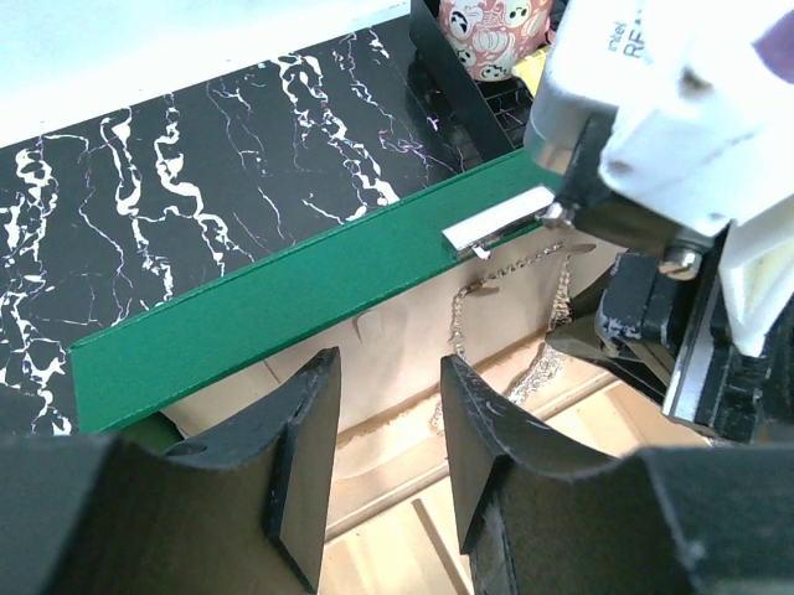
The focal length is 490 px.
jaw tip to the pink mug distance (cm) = 32
